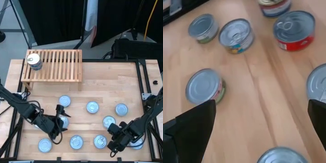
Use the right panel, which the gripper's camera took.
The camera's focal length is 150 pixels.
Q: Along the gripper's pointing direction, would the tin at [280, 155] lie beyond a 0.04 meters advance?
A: Yes.
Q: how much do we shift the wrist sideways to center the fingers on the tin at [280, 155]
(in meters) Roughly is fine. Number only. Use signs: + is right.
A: +0.04
